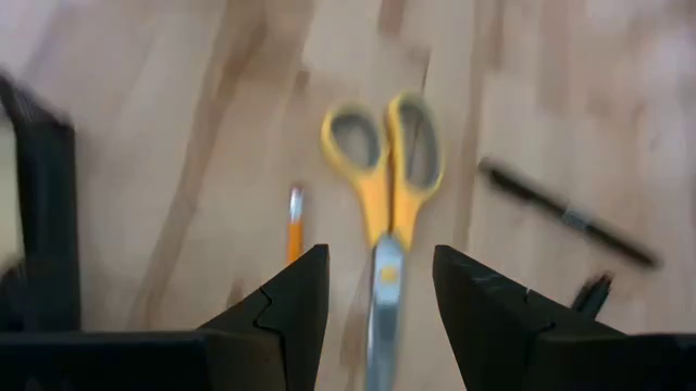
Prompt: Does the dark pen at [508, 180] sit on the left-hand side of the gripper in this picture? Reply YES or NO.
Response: NO

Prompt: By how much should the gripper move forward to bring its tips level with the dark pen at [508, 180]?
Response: 12.5cm

